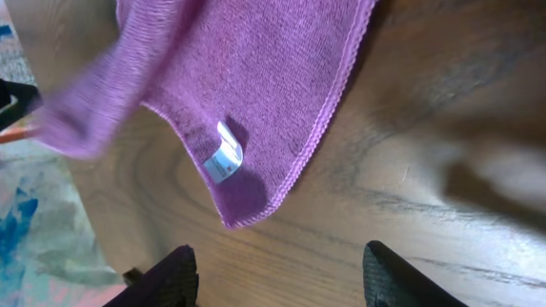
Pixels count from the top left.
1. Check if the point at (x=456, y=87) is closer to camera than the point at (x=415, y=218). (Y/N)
Y.
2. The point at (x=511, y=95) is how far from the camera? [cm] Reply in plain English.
8.0 cm, roughly.
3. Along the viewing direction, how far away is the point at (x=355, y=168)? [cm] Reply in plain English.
Somewhere near 12.5 cm.
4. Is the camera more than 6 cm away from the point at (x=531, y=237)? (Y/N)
Y.
